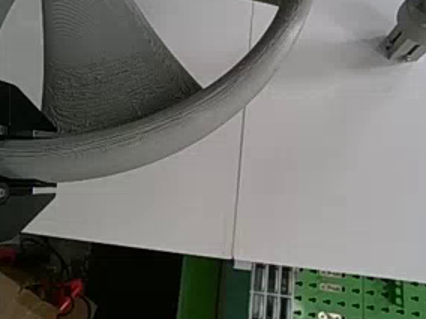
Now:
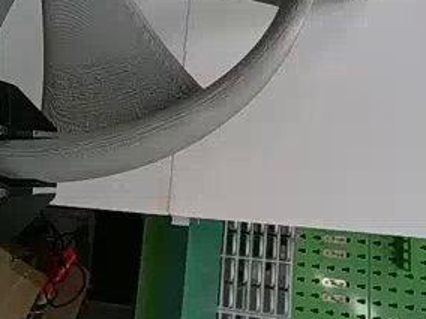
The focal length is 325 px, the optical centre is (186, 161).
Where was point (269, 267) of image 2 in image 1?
[270, 300]
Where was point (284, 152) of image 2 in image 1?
[342, 202]
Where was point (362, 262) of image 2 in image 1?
[356, 297]
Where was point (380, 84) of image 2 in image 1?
out of view
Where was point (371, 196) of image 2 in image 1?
[424, 248]
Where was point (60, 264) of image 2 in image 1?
[66, 295]
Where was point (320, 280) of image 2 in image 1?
[316, 314]
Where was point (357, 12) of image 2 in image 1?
[404, 77]
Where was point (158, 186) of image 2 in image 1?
[221, 230]
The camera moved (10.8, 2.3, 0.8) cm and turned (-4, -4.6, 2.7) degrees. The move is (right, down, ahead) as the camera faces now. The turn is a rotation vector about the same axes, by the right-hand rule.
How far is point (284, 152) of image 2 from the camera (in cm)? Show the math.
Same point in image 1: (342, 202)
Lens distortion: small
Without the rotation = (342, 202) rotated by (4, 4.6, -2.7) degrees = (376, 172)
Disparity in x = 376 - 284 = 92 px
Pixels from centre = 376 - 186 = 190 px
Depth = (focal length * move right - pixels from centre * move ahead) / disparity = (325 * 10.8 - 190 * 0.8) / 92 = (3510 - 152) / 92 = 3358 / 92 = 36.5 cm
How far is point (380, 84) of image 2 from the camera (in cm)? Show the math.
Same point in image 1: out of view, so can't triangulate
Depth ≈ 35.2 cm
